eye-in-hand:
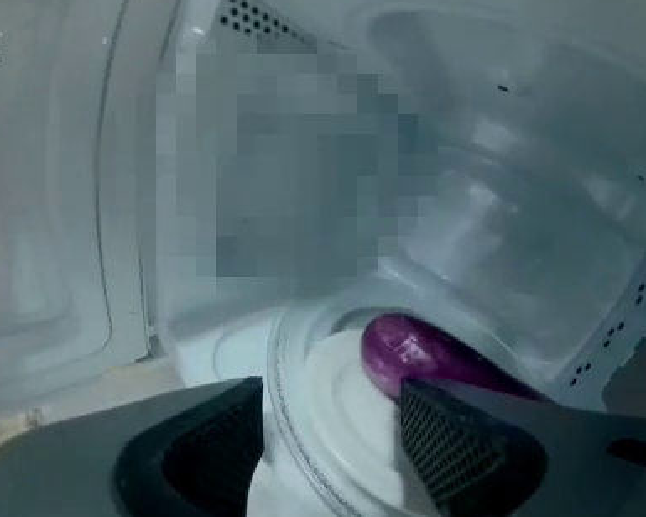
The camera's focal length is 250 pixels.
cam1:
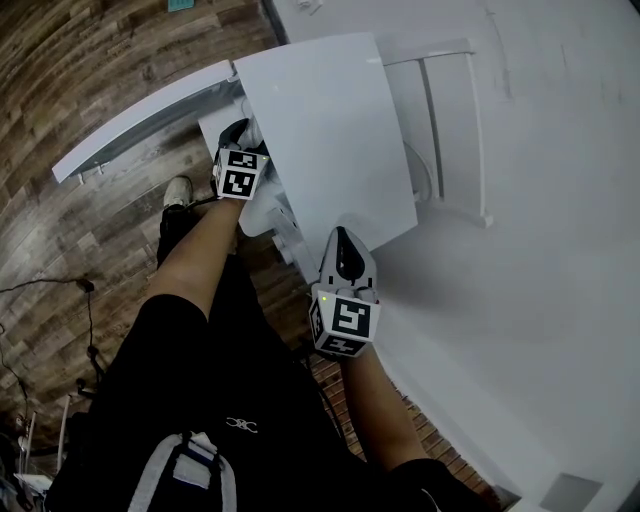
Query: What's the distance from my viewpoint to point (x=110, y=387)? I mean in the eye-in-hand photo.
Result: 4.9 inches
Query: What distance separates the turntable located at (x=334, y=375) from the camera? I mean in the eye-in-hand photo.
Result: 5.7 inches
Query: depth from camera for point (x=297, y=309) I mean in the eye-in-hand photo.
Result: 7.2 inches
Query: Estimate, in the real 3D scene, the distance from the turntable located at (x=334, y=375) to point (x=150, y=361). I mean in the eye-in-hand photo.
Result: 4.7 inches
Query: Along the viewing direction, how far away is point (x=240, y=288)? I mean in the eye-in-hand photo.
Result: 6.3 inches
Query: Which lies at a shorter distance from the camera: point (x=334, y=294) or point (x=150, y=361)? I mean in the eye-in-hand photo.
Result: point (x=150, y=361)
